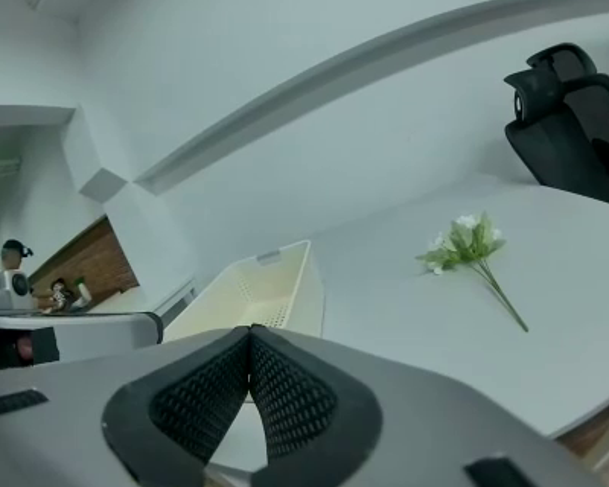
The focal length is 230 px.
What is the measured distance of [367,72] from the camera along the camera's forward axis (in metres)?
0.981

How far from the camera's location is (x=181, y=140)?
1.076m

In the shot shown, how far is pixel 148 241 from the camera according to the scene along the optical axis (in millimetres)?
1293

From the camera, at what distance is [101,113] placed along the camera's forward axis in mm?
1003

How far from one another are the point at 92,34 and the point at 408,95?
2.243m

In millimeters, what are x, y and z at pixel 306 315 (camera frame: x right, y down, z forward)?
(6, 120, 384)

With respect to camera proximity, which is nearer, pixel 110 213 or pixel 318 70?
pixel 318 70

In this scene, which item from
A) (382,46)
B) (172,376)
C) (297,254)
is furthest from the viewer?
(382,46)

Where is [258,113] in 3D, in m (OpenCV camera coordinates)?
(-0.229, -0.702, 1.101)

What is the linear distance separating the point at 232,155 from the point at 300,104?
1.571ft

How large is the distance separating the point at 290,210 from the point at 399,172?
610mm

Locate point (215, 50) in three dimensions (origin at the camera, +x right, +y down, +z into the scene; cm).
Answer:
(-41.9, -100.0, 88.2)

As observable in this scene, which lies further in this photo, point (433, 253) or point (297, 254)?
point (297, 254)

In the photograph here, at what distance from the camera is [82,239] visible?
65.07 inches

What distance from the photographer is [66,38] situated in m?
0.712

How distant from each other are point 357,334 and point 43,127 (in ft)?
9.864

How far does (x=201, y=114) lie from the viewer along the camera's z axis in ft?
3.327

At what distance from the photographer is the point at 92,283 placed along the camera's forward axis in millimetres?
1829

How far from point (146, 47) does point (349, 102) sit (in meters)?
1.270

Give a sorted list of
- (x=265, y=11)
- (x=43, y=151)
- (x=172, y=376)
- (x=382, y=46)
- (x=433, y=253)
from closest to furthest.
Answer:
(x=172, y=376) < (x=433, y=253) < (x=265, y=11) < (x=382, y=46) < (x=43, y=151)

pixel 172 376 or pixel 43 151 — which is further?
pixel 43 151

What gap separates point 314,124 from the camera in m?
1.100

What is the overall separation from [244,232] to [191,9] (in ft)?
4.526
